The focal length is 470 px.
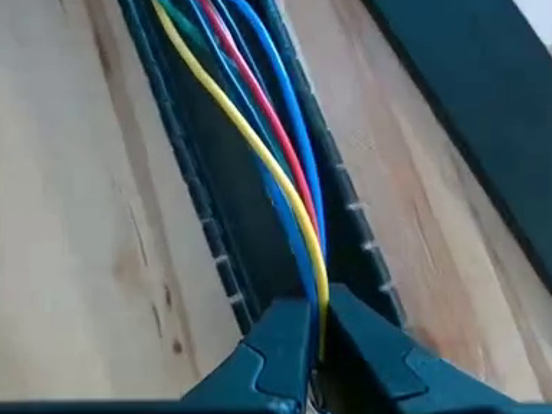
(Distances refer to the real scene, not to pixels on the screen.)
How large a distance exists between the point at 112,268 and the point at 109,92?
0.079m

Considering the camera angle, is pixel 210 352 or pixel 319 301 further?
pixel 210 352

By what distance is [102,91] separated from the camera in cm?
21.2

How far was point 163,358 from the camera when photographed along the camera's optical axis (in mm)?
194

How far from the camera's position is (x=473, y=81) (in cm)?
20.3

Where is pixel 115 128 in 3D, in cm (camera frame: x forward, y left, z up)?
(20.9, 7.2, 3.5)

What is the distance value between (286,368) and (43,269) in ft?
0.565

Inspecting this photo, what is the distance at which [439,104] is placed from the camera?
20.2 centimetres

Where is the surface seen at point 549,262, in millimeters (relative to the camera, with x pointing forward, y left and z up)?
(191, -113, -23)

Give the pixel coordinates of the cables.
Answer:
(286, 183)

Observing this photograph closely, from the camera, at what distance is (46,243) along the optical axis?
0.667 feet

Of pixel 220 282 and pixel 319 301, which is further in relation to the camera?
pixel 220 282

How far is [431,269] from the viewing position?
19.4 centimetres

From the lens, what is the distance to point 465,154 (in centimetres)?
20.0

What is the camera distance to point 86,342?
0.645 feet

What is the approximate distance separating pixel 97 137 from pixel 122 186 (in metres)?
0.026

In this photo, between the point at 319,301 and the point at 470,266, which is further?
the point at 470,266

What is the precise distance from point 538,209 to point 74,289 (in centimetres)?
20.1
